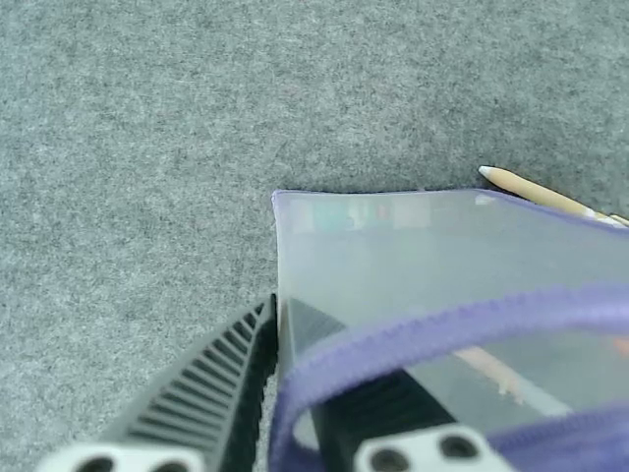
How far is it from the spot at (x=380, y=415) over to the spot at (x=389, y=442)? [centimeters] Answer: Around 1.3 cm.
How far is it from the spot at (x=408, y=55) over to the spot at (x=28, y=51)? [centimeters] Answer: Around 25.8 cm.
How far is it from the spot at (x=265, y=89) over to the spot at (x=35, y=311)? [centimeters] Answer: Around 20.4 cm.
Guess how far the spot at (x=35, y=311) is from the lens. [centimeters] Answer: Around 28.2 cm.
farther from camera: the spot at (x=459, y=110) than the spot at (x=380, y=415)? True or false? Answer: True.
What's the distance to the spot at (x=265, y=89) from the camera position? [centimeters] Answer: Around 29.6 cm.
